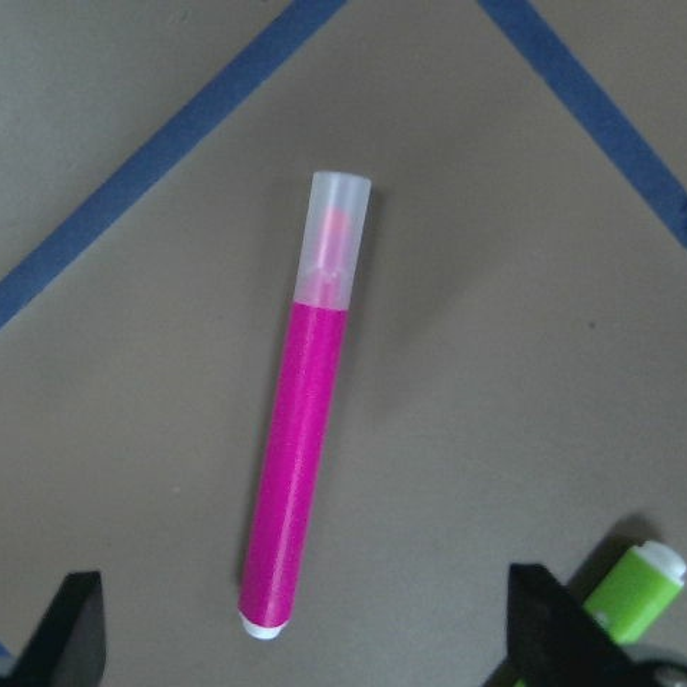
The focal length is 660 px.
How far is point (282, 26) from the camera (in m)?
0.18
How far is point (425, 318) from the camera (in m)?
0.18
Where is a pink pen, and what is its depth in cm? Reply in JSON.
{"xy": [339, 193], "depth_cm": 17.3}
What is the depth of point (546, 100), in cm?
17.5
